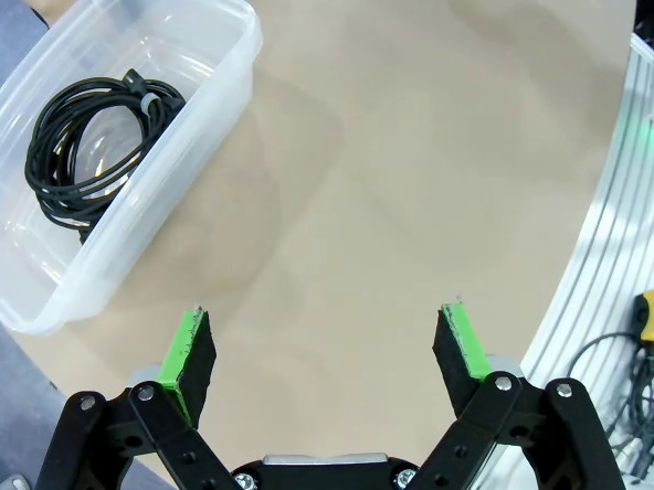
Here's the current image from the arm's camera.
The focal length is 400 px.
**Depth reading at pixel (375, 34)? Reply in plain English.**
It's roughly 42.3 centimetres from the lens.

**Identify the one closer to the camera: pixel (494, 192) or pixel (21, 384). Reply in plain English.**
Pixel (494, 192) is nearer.

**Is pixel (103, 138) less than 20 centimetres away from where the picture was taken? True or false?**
False

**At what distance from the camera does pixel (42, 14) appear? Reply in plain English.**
The depth is 39.2 centimetres.

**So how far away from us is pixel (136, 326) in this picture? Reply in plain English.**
35.3 centimetres.

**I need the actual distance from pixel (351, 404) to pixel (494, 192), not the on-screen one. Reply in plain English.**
Around 25.5 centimetres.

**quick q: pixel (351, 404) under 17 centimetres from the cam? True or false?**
False

